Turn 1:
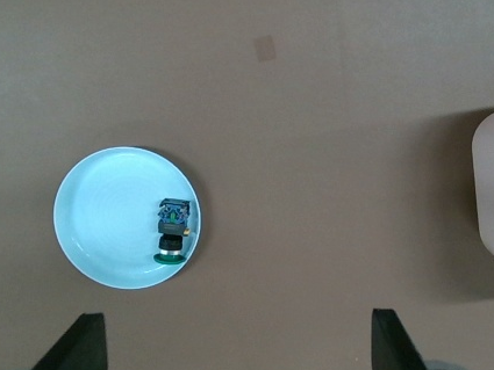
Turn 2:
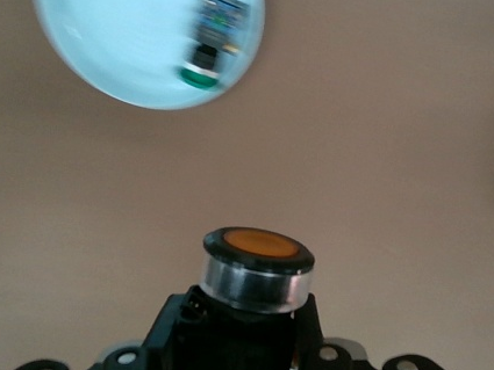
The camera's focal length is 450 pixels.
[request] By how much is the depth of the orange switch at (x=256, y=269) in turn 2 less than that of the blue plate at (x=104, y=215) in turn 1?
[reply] 17.8 inches
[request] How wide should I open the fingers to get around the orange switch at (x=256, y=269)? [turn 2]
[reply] 1.2 inches
